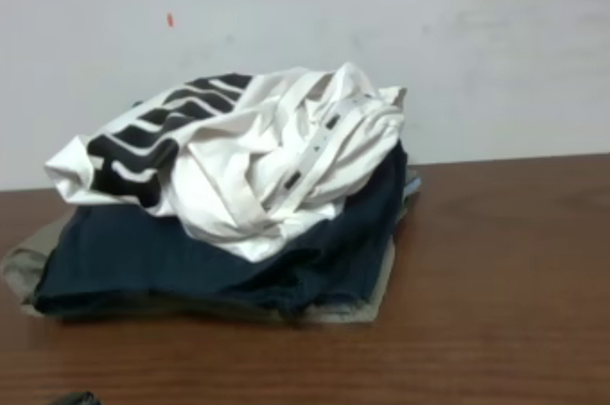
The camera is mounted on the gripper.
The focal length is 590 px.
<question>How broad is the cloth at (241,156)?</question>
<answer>23.4 cm</answer>
